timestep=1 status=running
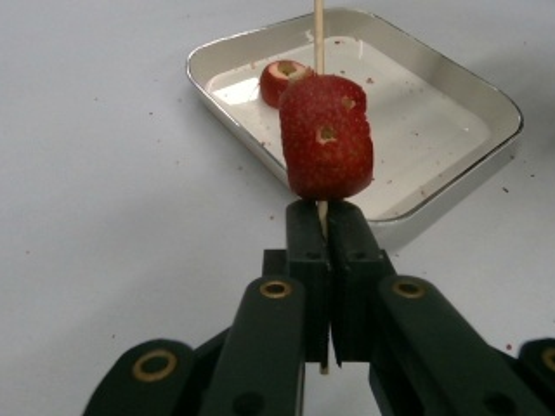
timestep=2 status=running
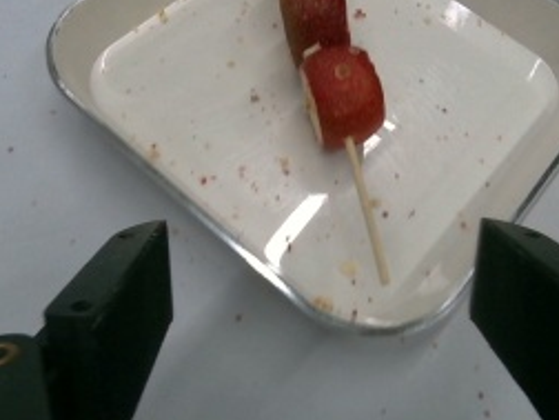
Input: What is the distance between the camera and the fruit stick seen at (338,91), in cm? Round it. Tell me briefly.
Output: Depth: 15 cm.
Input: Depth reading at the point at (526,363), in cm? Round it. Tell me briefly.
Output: Around 8 cm.
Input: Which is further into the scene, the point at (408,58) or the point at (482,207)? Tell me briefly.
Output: It would be the point at (408,58).
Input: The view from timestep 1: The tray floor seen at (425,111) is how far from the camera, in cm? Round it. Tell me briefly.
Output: 23 cm, roughly.
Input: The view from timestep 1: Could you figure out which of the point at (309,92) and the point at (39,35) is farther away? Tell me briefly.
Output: That would be the point at (39,35).
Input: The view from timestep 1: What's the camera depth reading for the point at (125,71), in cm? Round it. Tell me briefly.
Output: Roughly 22 cm.
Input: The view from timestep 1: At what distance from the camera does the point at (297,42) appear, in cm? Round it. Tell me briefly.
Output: Roughly 25 cm.
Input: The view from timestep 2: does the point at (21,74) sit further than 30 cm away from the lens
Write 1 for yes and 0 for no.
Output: 0
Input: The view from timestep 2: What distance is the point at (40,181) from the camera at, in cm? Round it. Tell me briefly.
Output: Roughly 15 cm.
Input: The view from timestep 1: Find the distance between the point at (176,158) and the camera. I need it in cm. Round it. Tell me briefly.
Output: 19 cm from the camera.
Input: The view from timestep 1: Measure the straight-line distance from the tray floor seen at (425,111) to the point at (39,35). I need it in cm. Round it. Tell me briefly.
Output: ~25 cm
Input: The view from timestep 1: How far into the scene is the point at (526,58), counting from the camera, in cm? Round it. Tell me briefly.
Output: The camera is 29 cm from the point at (526,58).
